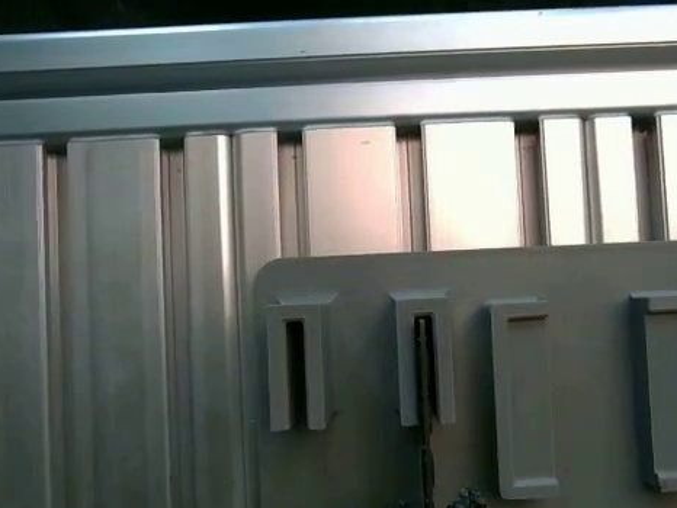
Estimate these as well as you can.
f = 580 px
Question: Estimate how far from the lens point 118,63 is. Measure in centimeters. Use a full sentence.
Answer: Point 118,63 sits 20.0 centimeters from the camera.

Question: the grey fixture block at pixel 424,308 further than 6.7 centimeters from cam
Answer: yes

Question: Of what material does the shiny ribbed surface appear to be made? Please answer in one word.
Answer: Metal

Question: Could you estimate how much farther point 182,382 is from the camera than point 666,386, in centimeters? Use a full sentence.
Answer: The difference in camera distance, point 182,382 minus point 666,386, is 2.5 centimeters.

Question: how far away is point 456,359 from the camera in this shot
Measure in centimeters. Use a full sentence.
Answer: The distance from the camera to point 456,359 comes out to 17.9 centimeters.

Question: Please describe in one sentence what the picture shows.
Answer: The picture shows a grey plate with several raised, slotted or recessed rectangular fixtures, lying over a shiny, grooved silver surface.

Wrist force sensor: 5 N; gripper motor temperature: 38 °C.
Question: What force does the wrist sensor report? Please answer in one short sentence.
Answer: The wrist sensor reports a force of 5 N.

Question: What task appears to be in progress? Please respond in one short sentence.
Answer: The task is not clear from the picture, though it may involve the slotted holders on the grey plate.

